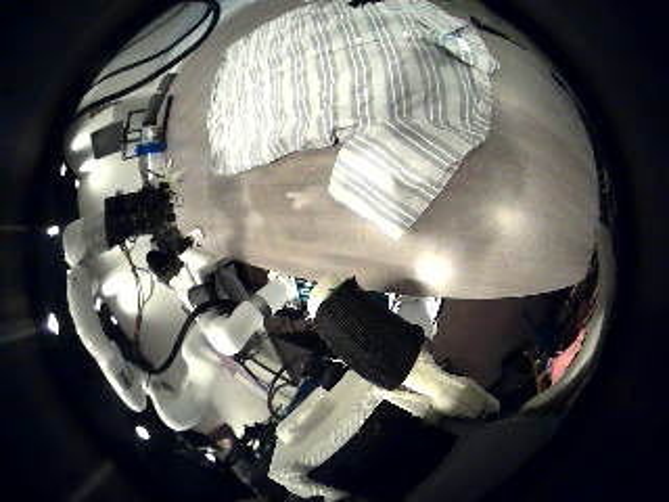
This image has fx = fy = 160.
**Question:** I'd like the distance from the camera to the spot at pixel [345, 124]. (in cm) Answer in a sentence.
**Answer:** The spot at pixel [345, 124] sits about 21.1 centimetres away.

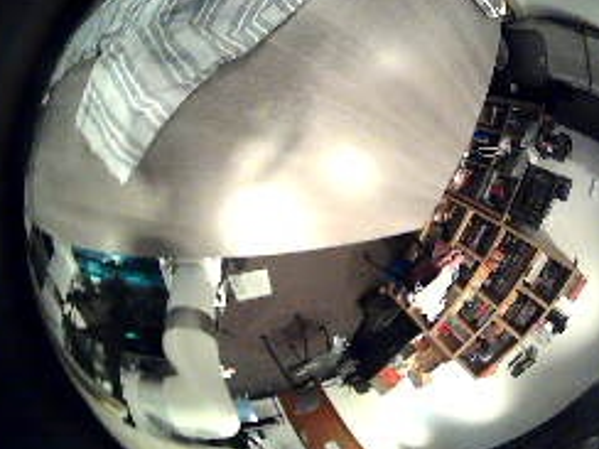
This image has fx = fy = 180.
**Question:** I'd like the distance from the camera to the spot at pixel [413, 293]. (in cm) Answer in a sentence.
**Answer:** The spot at pixel [413, 293] sits about 108.3 centimetres away.

